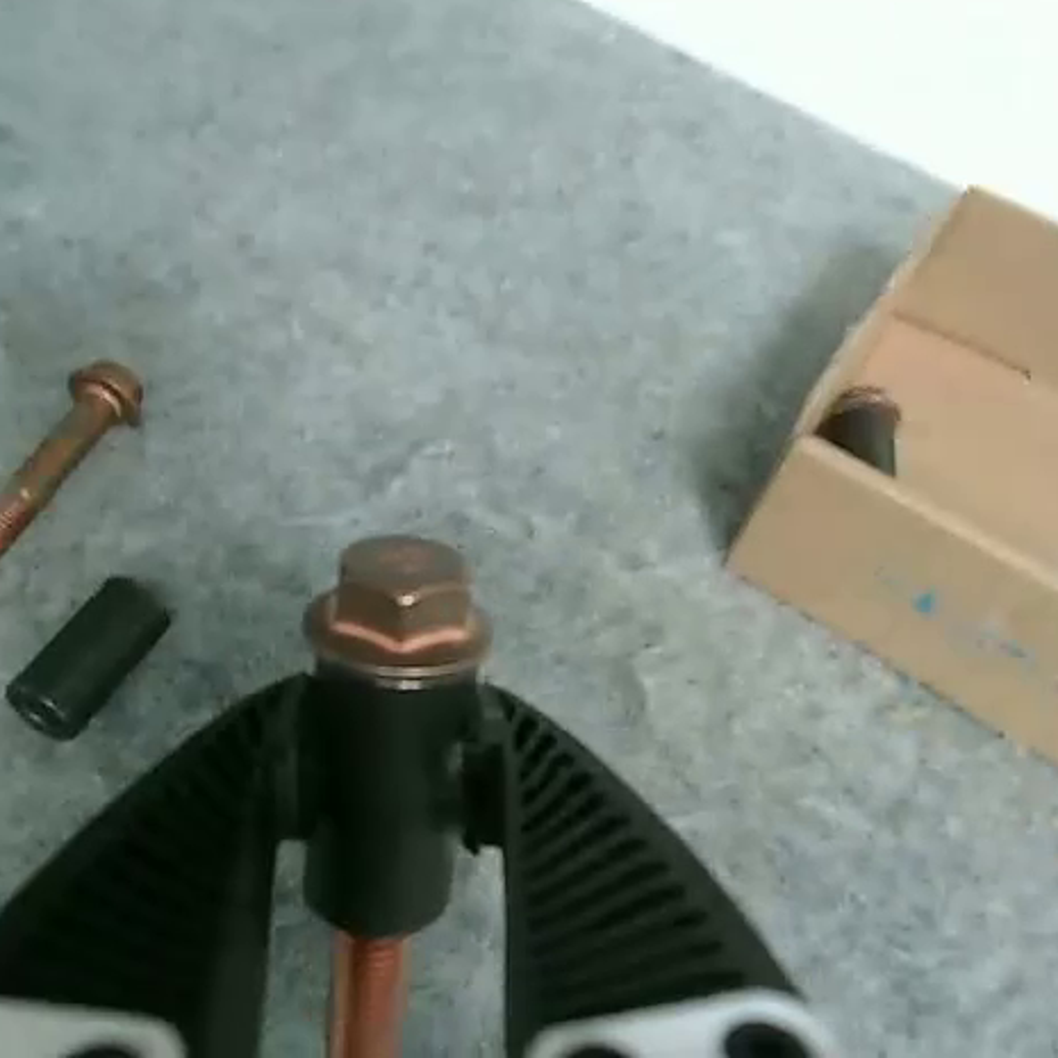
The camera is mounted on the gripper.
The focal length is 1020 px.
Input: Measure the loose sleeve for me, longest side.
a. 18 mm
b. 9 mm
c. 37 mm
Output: c. 37 mm
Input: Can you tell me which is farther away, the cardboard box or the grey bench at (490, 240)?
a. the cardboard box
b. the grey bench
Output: b. the grey bench
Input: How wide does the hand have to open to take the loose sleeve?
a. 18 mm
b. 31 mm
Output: a. 18 mm
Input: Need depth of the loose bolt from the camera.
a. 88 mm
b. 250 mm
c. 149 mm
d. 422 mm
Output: b. 250 mm
